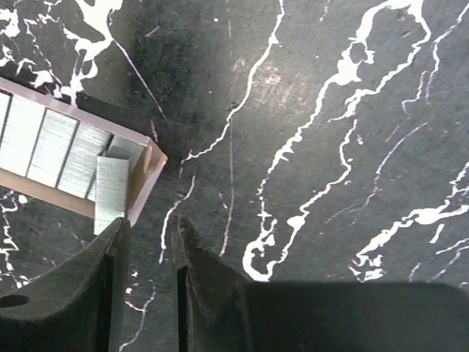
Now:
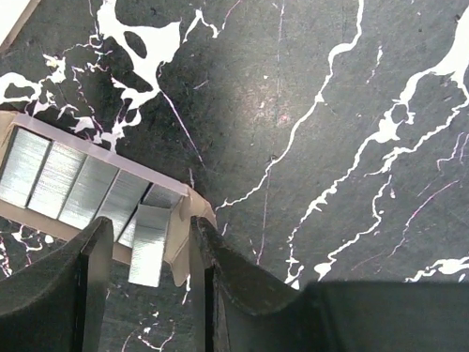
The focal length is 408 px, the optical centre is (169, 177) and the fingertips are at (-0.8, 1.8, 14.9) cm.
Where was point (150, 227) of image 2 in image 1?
[113, 179]
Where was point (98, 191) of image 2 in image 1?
[62, 146]
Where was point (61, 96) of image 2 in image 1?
[17, 50]
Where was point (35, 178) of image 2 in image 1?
out of view
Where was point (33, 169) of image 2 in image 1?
out of view
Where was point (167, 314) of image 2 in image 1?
[146, 274]
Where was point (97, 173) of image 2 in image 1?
[59, 127]
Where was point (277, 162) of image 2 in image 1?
[237, 110]
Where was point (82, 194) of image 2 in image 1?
[46, 150]
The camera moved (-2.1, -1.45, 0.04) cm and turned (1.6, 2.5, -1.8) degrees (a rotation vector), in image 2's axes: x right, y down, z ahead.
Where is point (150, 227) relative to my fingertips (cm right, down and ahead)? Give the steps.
Same point in image 1: (113, 179)
Lens distortion: small
Corrected for the turn = (113, 179) rotated by (-1.6, -2.5, 1.8) degrees = (94, 188)
Shift in x = 94 - 150 = -56 px
Pixels from centre = 94 - 169 = -75 px
Depth = (focal length * move right - pixels from centre * move ahead) / shift = (408 * (-2.1) - (-75) * 0.04) / (-56) = (-856.8 - (-3)) / (-56) = -853.8 / (-56) = 15.2 cm
Right of the camera = (x - centre x) * depth / focal length = (150 - 169) * 15.2 / 408 = -0.7 cm
Down from the camera = (y - centre y) * depth / focal length = (227 - 177) * 15.2 / 408 = 1.9 cm
Offset = (right, down, depth) - fingertips = (-0.7, 1.9, 15.2) - (-0.8, 1.8, 14.9) = (0.1, 0.1, 0.3) cm
Between the fingers? yes
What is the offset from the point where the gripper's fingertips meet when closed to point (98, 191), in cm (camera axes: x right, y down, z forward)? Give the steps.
Same point in image 1: (62, 146)
Lens distortion: small
Corrected for the turn = (62, 146) rotated by (-1.6, -2.5, 1.8) degrees = (44, 153)
Shift in x = 44 - 98 = -54 px
Pixels from centre = 44 - 169 = -125 px
Depth = (focal length * move right - pixels from centre * move ahead) / shift = (408 * (-2.1) - (-125) * 0.04) / (-54) = (-856.8 - (-5)) / (-54) = -851.8 / (-54) = 15.8 cm
Right of the camera = (x - centre x) * depth / focal length = (98 - 169) * 15.8 / 408 = -2.7 cm
Down from the camera = (y - centre y) * depth / focal length = (191 - 177) * 15.8 / 408 = 0.5 cm
Offset = (right, down, depth) - fingertips = (-2.7, 0.5, 15.8) - (-0.8, 1.8, 14.9) = (-1.9, -1.3, 0.9) cm
Between the fingers? no
